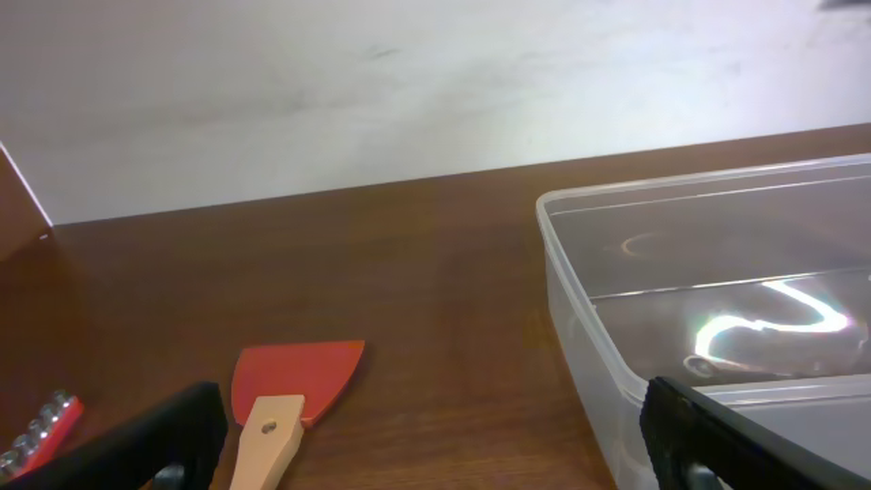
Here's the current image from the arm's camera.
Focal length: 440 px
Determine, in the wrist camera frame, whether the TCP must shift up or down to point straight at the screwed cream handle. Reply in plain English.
In image space, the end effector points at the screwed cream handle after moving down.
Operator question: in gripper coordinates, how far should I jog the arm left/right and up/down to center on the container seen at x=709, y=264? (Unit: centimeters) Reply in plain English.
In gripper coordinates, pointing the fingers straight at the container seen at x=709, y=264 calls for a shift of 21.8 cm to the right and 9.5 cm down.
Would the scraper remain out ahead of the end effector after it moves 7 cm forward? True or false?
true
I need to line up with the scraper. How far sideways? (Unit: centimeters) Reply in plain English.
The TCP must translate sideways to align with the scraper, by 10.3 cm to the left.
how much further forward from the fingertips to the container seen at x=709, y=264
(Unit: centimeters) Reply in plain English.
The approach depth from the fingertips to the container is about 23.9 cm.
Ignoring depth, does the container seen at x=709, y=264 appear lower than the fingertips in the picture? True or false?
False.
